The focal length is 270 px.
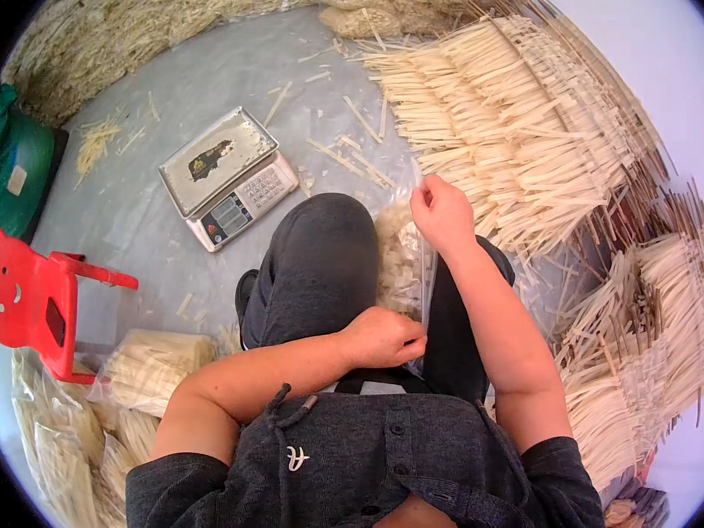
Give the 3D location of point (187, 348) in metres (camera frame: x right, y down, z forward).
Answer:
(-0.410, 0.208, 0.555)

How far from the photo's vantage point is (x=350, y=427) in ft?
0.645

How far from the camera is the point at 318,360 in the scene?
31.8 centimetres

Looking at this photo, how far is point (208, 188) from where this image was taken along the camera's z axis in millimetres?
646

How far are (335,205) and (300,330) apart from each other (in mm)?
193

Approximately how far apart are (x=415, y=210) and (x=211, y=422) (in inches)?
13.87

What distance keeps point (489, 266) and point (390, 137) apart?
0.724 m

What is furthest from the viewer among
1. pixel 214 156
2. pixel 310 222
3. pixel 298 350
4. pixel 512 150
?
pixel 512 150

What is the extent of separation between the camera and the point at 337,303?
36.7 cm

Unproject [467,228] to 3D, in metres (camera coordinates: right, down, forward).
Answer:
(0.146, -0.045, 0.320)

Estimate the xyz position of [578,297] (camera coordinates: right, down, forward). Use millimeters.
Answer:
(1022, 161, 900)

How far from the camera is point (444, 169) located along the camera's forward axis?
849 mm

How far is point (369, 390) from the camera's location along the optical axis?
32.4 centimetres

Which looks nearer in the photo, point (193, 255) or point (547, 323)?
point (193, 255)

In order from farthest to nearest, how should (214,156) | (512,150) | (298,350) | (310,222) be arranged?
(512,150), (214,156), (310,222), (298,350)

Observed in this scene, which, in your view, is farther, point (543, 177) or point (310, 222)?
point (543, 177)

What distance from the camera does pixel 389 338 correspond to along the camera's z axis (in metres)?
0.327

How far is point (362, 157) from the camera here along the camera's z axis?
32.81 inches

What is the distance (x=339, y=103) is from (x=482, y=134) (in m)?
0.536

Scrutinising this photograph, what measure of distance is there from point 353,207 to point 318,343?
211 millimetres

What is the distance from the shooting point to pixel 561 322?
835mm

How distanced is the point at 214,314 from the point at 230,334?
0.241 feet

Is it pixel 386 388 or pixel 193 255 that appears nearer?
pixel 386 388
